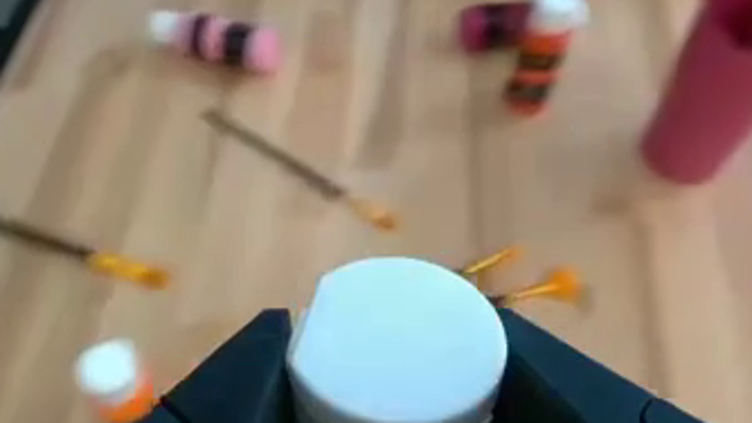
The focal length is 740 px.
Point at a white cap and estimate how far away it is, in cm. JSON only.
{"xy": [104, 372], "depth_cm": 34.0}
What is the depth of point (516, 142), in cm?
54.9
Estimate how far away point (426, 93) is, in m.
0.577
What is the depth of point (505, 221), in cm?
50.9
